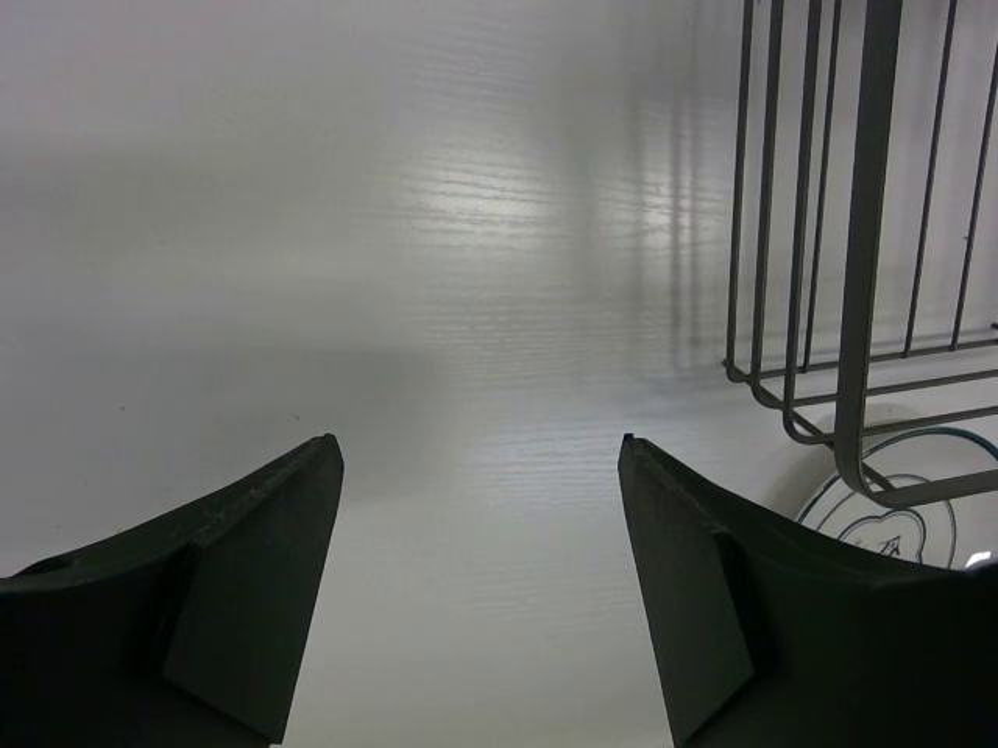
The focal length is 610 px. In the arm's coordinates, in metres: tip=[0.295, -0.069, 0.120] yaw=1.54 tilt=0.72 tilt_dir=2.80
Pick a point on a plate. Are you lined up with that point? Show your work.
Plate: at (944, 533)
Where the gripper would land if lowered vertically: (416, 368)
Offset right in the picture ≈ 0.311 m
Offset up in the picture ≈ -0.117 m
Picture right, in the arm's axes = (cos(yaw), sin(yaw)) = (cos(1.54), sin(1.54)) = (0.031, 1.000)
Picture up, in the arm's axes = (-sin(yaw), cos(yaw)) = (-1.000, 0.031)
Move = offset right * picture right + offset up * picture up = 0.311 * (0.031, 1.000) + (-0.117) * (-1.000, 0.031) = (0.127, 0.307) m
Target = tip + move = (0.295, -0.069) + (0.127, 0.307) = (0.422, 0.238) m
Length of the move = sqrt(0.127^2 + 0.307^2) = 0.332 m
Lined up (within 0.02 m)? 0.332 >= 0.02, so no
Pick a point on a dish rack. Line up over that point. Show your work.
Dish rack: at (861, 310)
Where the gripper would land if lowered vertically: (416, 368)
Offset right in the picture ≈ 0.113 m
Offset up in the picture ≈ 0.030 m
Picture right, in the arm's axes = (cos(yaw), sin(yaw)) = (cos(1.54), sin(1.54)) = (0.031, 1.000)
Picture up, in the arm's axes = (-sin(yaw), cos(yaw)) = (-1.000, 0.031)
Move = offset right * picture right + offset up * picture up = 0.113 * (0.031, 1.000) + 0.030 * (-1.000, 0.031) = (-0.026, 0.114) m
Target = tip + move = (0.295, -0.069) + (-0.026, 0.114) = (0.269, 0.045) m
Length of the move = sqrt((-0.026)^2 + 0.114^2) = 0.117 m
Already lined up (within 0.02 m)? 0.117 >= 0.02, so no
